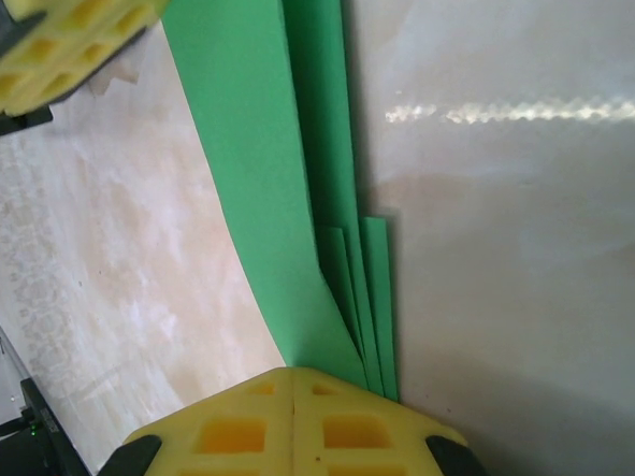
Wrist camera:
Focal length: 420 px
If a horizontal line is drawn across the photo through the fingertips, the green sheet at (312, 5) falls above it.
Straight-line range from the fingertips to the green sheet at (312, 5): 76 mm.
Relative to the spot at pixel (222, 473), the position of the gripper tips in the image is higher.
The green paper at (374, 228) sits 45 mm from the gripper's fingertips.
